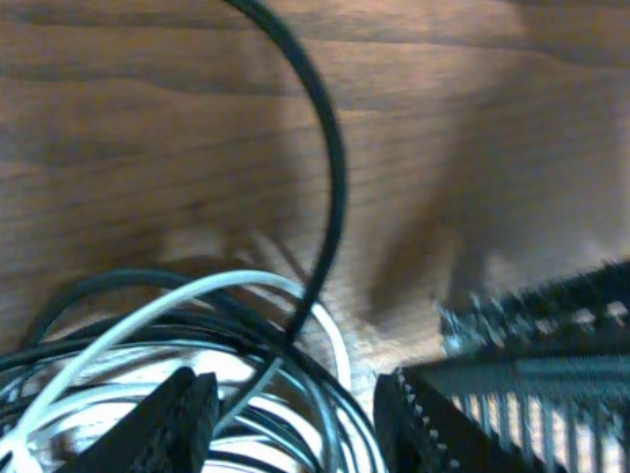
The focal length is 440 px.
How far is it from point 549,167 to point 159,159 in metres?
0.135

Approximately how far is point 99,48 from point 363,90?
76 millimetres

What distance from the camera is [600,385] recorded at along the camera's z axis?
0.267 ft

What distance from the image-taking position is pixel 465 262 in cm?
15.7

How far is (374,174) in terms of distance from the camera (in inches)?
5.59

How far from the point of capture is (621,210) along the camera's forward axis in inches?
6.94

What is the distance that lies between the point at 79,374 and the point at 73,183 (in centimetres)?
5.2

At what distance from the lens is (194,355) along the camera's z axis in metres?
0.129

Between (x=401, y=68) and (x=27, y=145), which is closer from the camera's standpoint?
(x=27, y=145)

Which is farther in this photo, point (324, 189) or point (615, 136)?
point (615, 136)

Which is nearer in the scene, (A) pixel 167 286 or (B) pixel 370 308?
(A) pixel 167 286

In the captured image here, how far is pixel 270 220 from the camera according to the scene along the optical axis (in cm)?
13.3

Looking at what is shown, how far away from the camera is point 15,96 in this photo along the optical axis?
0.356ft

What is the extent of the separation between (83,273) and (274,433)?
7.5cm

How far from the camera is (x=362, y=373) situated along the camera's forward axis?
0.490ft

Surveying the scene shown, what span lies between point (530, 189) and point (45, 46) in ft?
0.521

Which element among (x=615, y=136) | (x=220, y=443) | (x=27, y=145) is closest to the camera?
(x=27, y=145)

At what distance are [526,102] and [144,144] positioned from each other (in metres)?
0.128

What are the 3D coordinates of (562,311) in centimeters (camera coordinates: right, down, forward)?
(7.0, 2.1, 12.7)

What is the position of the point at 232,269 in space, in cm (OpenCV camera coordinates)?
(-2.5, 1.0, 13.1)

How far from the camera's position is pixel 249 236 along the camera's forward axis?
0.432 feet

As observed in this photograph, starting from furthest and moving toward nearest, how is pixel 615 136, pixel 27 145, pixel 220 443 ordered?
pixel 615 136, pixel 220 443, pixel 27 145

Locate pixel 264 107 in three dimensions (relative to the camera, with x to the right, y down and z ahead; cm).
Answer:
(-1.5, -3.8, 12.9)
